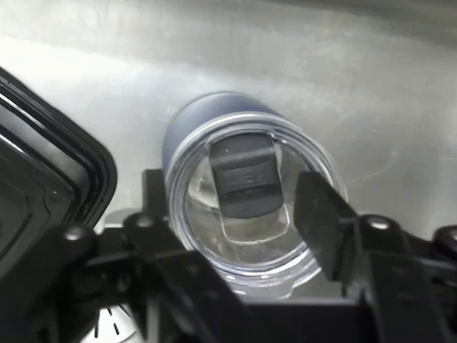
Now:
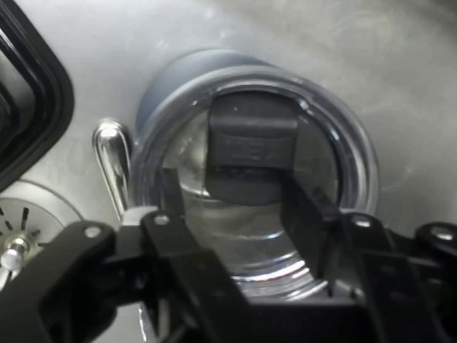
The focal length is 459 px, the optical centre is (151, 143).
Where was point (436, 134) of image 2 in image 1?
[406, 121]
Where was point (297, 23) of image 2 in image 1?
[269, 66]
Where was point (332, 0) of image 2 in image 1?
[290, 43]
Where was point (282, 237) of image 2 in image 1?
[288, 235]
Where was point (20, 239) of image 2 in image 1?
hidden
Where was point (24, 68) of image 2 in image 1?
[73, 153]
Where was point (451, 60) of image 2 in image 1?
[399, 61]
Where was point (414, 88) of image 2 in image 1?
[376, 90]
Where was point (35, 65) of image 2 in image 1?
[81, 149]
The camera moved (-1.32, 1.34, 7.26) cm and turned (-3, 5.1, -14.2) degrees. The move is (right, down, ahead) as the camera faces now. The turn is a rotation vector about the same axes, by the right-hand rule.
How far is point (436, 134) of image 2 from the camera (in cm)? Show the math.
In image 1: (406, 121)
Lens distortion: small
Corrected for the turn = (406, 121) rotated by (3, -5.1, 14.2) degrees = (356, 154)
Disparity in x = 356 − 436 = -80 px
Pixels from centre = 356 − 151 = 205 px
Depth = (focal length × move right − pixels from centre × move ahead) / disparity = (459 × (-1.32) − 205 × 7.26) / (-80) = (-605.88 − 1488.3) / (-80) = -2094.18 / (-80) = 26.2 cm
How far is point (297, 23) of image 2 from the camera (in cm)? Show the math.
In image 1: (269, 66)
Lens distortion: small
Corrected for the turn = (269, 66) rotated by (3, -5.1, 14.2) degrees = (245, 69)
Disparity in x = 245 − 297 = -52 px
Pixels from centre = 245 − 151 = 94 px
Depth = (focal length × move right − pixels from centre × move ahead) / disparity = (459 × (-1.32) − 94 × 7.26) / (-52) = (-605.88 − 682.44) / (-52) = -1288.32 / (-52) = 24.8 cm
